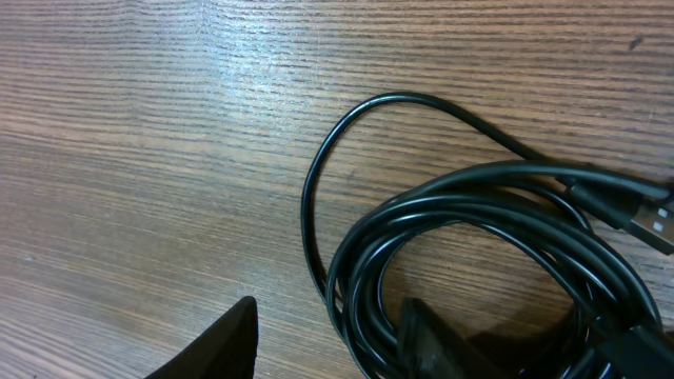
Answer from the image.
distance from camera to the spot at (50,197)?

Approximately 18.4 centimeters.

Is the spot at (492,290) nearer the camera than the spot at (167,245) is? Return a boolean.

True

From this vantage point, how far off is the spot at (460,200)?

Approximately 10.3 centimeters.

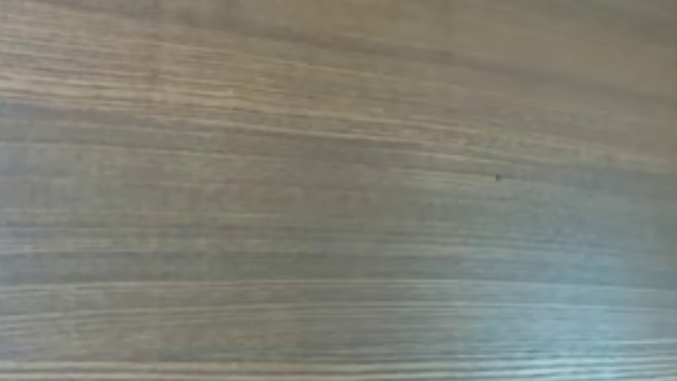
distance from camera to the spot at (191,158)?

Approximately 40.2 centimeters.

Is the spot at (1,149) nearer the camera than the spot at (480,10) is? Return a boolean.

True

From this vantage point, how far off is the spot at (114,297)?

Approximately 37.6 centimeters.

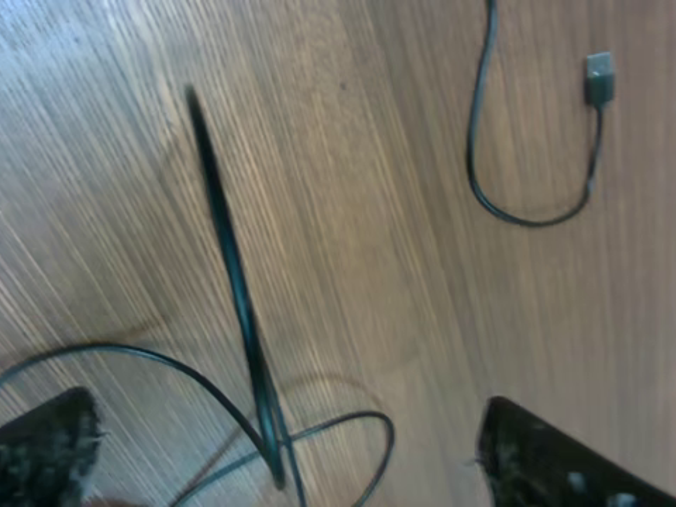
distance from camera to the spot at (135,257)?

Approximately 19.8 centimeters.

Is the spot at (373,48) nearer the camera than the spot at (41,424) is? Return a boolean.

False

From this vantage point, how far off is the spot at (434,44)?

Approximately 24.2 centimeters.

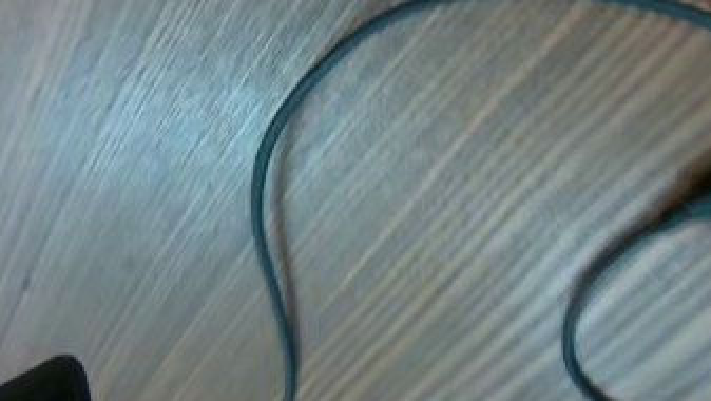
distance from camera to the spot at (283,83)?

Approximately 21.5 centimeters.

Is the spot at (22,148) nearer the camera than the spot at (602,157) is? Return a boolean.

False

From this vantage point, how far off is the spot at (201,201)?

Approximately 25.1 centimeters.

